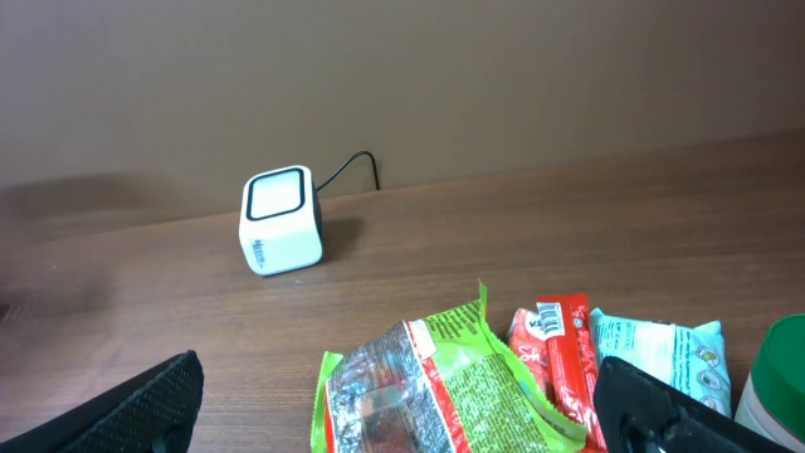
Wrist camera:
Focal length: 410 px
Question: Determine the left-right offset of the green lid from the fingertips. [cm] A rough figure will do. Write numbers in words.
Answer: fifteen centimetres right

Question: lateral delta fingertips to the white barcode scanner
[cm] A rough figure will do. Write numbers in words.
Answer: fourteen centimetres left

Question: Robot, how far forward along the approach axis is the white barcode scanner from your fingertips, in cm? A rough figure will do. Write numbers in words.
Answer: thirty-six centimetres

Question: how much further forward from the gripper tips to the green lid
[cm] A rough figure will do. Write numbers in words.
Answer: five centimetres

